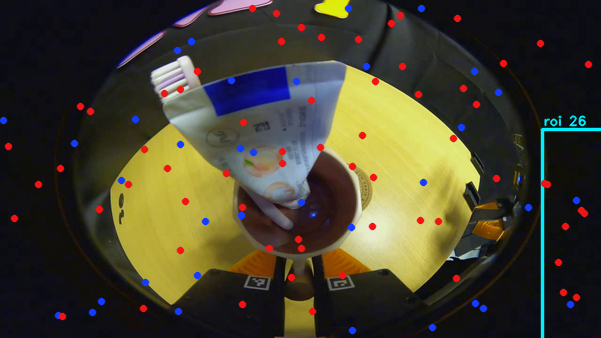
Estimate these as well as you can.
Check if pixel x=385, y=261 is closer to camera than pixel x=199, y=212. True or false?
True.
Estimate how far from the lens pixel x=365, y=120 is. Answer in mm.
298 mm.
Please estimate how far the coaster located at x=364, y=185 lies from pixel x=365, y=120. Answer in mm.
177 mm.
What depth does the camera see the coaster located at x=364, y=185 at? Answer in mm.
227 mm.
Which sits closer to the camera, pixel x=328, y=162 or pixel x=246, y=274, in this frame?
Pixel x=246, y=274.
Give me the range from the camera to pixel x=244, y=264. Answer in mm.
83 mm.
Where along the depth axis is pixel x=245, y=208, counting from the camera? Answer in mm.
89 mm.
